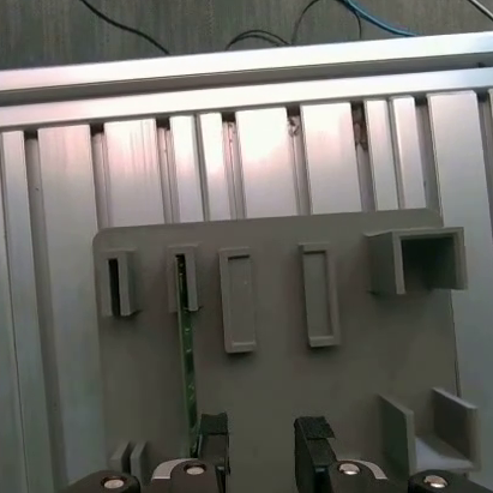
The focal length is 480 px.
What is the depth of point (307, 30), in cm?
112.8
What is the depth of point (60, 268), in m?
0.282
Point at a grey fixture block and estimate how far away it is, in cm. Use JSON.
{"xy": [448, 443], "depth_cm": 26.0}
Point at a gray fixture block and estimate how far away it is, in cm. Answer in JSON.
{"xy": [414, 258], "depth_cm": 27.9}
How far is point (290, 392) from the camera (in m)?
0.275
